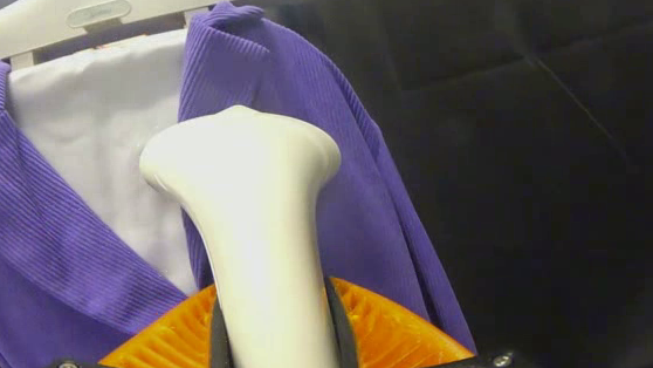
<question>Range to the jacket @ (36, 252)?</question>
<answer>156 mm</answer>
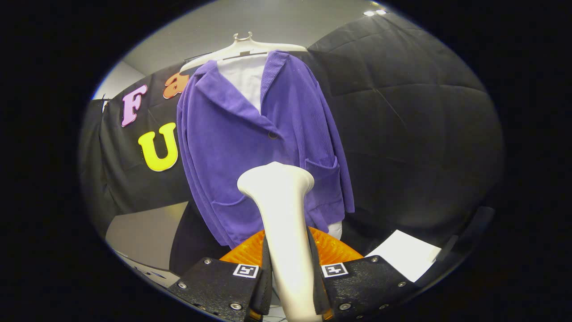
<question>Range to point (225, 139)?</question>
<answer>267 mm</answer>
